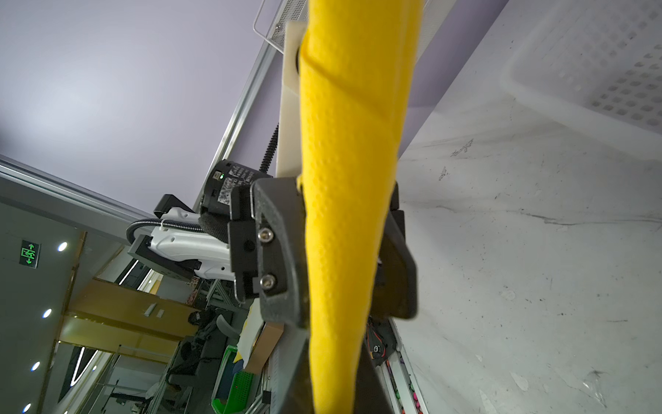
Operator: Could you estimate how far the surface at (204, 238) is from the camera in centimeters? Leave out the unit.
Robot: 33.1
Operator: what depth is the surface at (503, 170) at
(Unit: centimeters) Leave out the unit.
Robot: 37.8
Operator: What's the distance from my viewpoint to the surface at (200, 32) in centimeters? Leave out the unit.
Robot: 50.7
Operator: depth of the surface at (589, 209)
(Unit: centimeters) Leave out the unit.
Robot: 27.0
Operator: What's the camera's distance to the surface at (337, 87) in centimeters? Leave out the unit.
Robot: 4.6
Operator: Compare the depth of the surface at (496, 39) and the surface at (301, 399). Which is farther?
Robot: surface at (496, 39)
